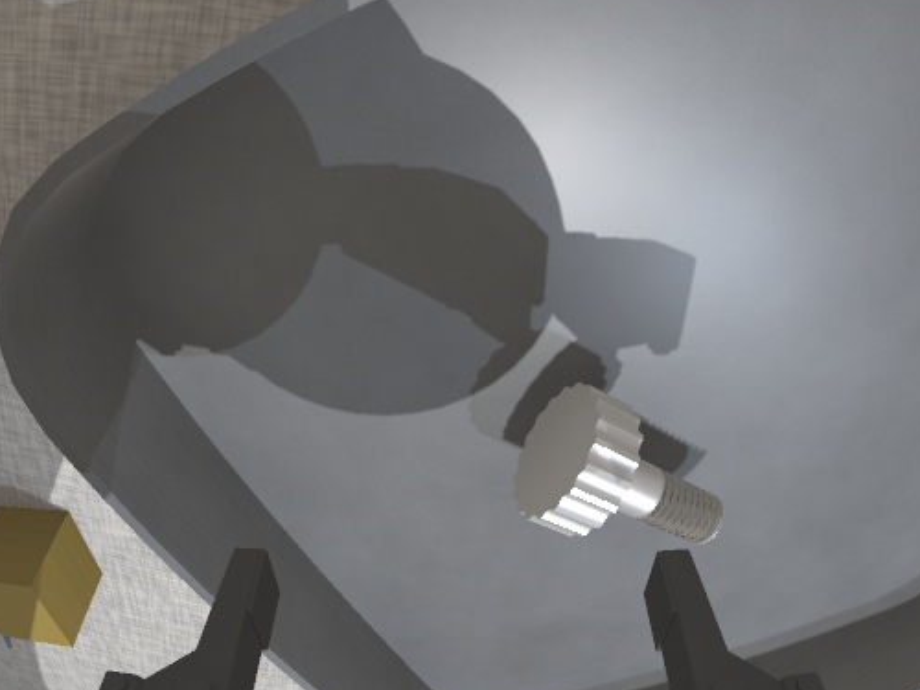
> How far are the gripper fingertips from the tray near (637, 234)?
Around 9.0 centimeters
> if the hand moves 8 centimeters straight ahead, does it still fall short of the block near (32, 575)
No
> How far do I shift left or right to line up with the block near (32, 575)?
Left by 15.0 centimeters
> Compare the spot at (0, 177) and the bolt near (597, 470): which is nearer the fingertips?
The bolt near (597, 470)
